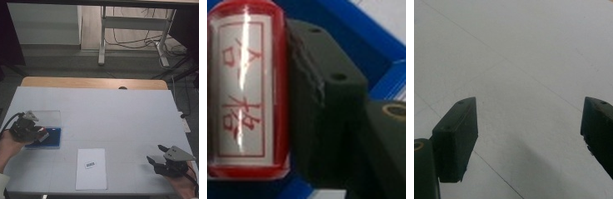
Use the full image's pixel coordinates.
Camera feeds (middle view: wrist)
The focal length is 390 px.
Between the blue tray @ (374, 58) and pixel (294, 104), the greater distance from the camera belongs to the blue tray @ (374, 58).
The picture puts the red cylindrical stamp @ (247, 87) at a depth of 3.9 in.
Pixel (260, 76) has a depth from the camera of 4.0 in.
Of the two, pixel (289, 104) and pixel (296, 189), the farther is pixel (296, 189).
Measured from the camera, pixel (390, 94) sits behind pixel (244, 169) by 2.3 in.
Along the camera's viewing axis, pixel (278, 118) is 4.0 in out.
